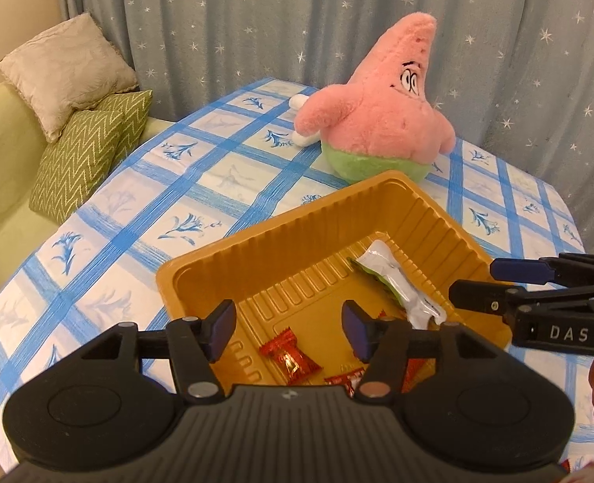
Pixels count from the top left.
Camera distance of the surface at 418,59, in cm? 29.4 centimeters
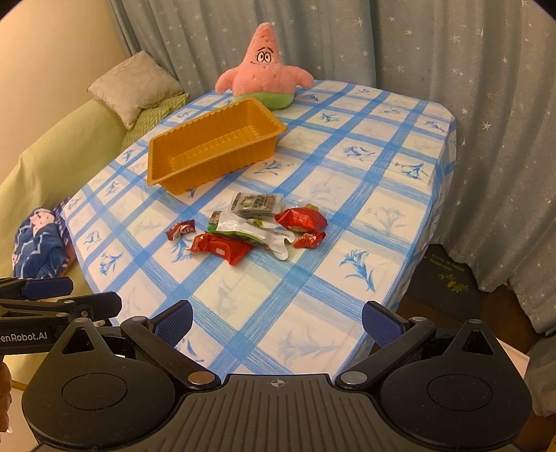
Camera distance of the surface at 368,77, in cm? 65.9 centimeters
